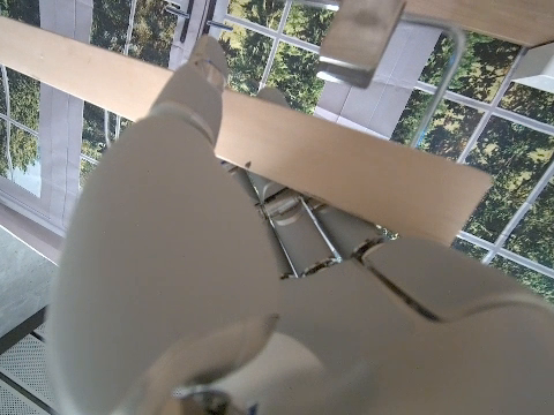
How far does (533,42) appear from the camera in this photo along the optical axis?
1.527ft

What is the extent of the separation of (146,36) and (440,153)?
65.1 centimetres

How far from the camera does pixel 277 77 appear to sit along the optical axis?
537 millimetres

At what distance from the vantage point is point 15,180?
0.73 meters

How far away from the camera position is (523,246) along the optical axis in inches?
22.08

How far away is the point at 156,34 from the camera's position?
1.773 feet

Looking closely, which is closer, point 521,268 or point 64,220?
point 521,268

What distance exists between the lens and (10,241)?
953mm

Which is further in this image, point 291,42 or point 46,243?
point 46,243

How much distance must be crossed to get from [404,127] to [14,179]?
1129 mm

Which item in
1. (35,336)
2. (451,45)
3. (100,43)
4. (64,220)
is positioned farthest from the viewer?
(35,336)

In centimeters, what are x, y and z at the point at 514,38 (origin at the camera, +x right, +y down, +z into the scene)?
(35.8, -24.0, 47.2)

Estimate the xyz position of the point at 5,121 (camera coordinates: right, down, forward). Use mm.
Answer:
(-833, -245, 665)

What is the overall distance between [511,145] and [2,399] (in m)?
1.88

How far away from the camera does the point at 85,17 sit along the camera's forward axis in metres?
0.56

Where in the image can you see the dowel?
(332,143)

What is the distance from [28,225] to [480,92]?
4.172ft

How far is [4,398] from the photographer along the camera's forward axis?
93.3 cm
